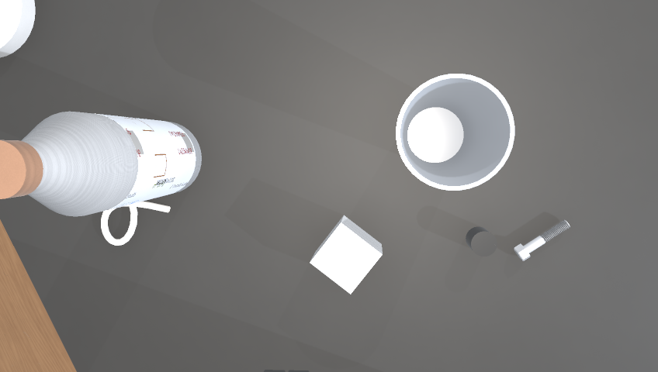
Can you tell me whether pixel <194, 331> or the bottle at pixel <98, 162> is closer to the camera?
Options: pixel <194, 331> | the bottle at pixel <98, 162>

the bottle at pixel <98, 162>

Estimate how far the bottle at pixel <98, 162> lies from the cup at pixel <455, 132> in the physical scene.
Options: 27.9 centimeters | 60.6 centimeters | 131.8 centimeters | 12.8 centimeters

27.9 centimeters

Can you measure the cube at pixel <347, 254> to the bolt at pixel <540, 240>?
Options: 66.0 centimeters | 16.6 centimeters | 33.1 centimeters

16.6 centimeters

